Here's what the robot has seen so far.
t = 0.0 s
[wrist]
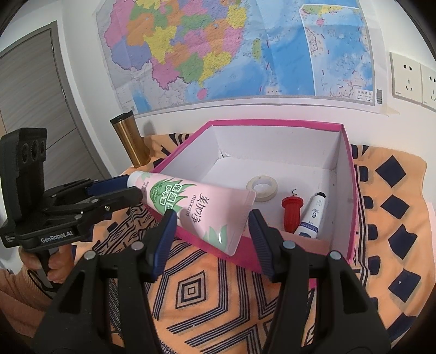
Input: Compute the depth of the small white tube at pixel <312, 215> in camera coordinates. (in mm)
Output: 204
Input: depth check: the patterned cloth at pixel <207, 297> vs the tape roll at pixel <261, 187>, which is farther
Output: tape roll
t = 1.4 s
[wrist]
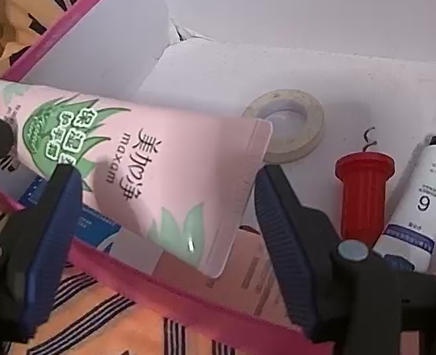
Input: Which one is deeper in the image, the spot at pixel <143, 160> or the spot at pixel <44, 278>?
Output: spot at pixel <143, 160>
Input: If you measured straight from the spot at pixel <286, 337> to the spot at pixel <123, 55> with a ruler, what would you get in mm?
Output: 276
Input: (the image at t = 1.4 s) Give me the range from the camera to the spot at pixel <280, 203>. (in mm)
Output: 103
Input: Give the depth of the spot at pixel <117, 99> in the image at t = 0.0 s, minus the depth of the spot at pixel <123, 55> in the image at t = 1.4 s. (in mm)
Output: 334
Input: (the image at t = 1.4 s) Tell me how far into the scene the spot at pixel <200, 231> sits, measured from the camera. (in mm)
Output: 126
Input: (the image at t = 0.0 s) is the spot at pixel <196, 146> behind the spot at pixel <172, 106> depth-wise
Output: no
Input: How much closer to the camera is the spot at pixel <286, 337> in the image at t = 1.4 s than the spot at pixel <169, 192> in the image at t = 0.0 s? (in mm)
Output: 32
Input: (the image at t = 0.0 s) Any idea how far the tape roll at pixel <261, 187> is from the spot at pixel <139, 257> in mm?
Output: 277
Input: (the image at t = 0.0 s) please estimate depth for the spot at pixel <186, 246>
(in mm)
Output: 257
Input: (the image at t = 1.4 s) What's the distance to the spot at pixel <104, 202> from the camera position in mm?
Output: 137
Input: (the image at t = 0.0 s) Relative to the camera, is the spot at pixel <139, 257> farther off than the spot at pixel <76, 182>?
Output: no
